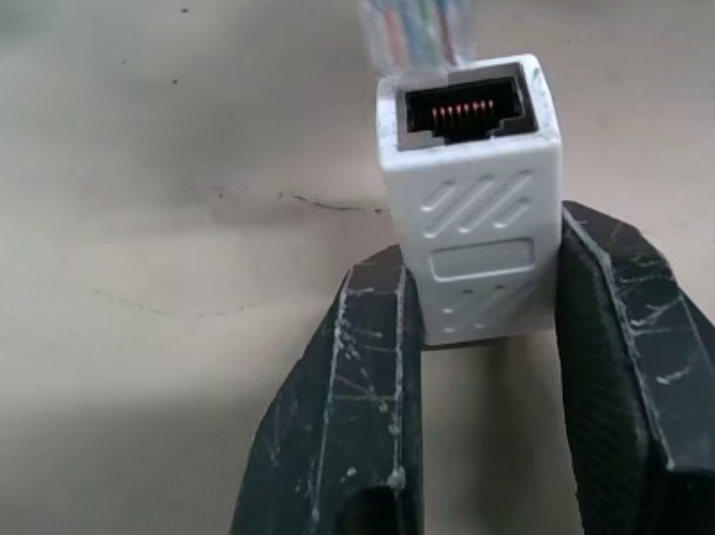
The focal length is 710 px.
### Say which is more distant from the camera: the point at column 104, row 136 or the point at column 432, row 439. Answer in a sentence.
Of the two, the point at column 104, row 136 and the point at column 432, row 439, the farther is the point at column 104, row 136.

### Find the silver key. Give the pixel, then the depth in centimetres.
I can't find the silver key in this picture.

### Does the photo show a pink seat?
No

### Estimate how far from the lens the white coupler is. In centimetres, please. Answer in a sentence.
The white coupler has a depth from the camera of 7.7 cm.

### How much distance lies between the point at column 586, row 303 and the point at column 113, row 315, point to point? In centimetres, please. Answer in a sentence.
Taking depth into account, the point at column 586, row 303 and the point at column 113, row 315 are 6.8 cm apart.

